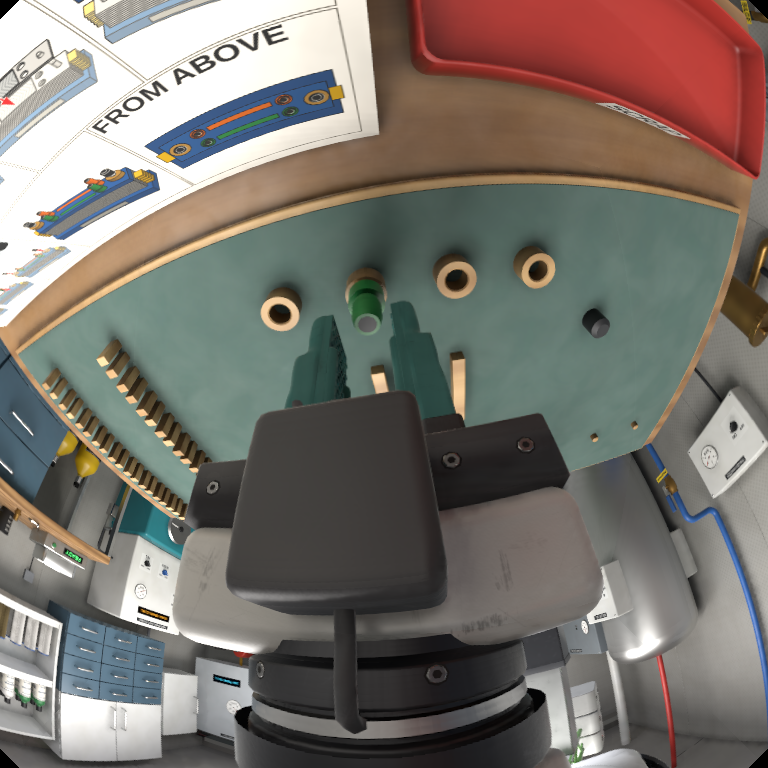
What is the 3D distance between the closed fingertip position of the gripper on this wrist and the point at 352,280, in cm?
4.2

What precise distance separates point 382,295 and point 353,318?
0.082ft

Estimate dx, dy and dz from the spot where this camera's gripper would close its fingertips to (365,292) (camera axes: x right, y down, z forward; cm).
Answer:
(-0.2, -2.4, 1.4)

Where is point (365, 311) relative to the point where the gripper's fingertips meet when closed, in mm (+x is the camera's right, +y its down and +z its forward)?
(-1, -10, 0)

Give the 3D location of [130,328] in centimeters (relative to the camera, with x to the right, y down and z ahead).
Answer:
(-20.0, -4.4, 19.4)

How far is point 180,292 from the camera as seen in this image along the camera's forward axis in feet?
0.597

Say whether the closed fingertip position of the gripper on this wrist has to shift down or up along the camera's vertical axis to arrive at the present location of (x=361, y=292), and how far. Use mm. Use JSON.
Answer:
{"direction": "up", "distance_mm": 24}

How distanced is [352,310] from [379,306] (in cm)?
1.5

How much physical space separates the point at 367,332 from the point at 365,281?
34mm

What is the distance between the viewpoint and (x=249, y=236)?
0.539 ft

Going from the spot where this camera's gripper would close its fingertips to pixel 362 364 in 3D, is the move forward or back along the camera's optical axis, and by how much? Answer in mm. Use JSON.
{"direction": "forward", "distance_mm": 81}

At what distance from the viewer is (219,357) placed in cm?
22.2

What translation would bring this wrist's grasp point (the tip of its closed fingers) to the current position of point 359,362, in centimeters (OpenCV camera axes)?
(-1.0, 1.0, 8.0)

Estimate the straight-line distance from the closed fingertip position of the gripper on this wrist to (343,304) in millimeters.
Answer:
56

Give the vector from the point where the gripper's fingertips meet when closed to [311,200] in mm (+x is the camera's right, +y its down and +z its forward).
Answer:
(-33, -79, 3)

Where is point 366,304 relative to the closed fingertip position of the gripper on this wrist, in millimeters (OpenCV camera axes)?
(-1, -15, 3)

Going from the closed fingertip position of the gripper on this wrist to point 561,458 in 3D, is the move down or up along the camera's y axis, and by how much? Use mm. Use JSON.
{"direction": "down", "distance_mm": 42}

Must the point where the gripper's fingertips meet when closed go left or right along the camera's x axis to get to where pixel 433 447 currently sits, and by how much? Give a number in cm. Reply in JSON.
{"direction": "right", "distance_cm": 2.0}

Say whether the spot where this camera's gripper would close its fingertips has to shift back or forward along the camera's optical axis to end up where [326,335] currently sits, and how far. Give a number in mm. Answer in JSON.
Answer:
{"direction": "back", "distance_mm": 22}

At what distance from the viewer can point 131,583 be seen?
3.602ft
